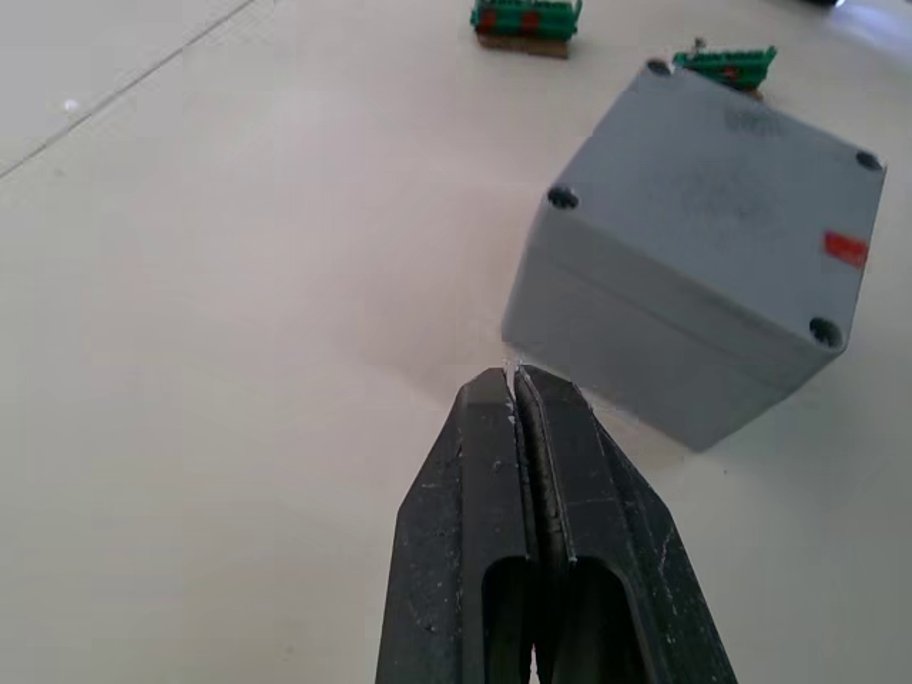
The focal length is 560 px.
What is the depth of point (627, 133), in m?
0.141
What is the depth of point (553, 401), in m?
0.079
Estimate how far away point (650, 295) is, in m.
0.126
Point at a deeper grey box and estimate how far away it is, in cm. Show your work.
Position in the image: (688, 278)
Opposite edges: (547, 193), (849, 331)
Size in pixels = sqrt((849 - 547)^2 + (331 - 193)^2) = 332 px
True size: about 6.9 cm
Depth = focal length * true size / size in pixels = 560 * 6.9 / 332 = 11.6 cm
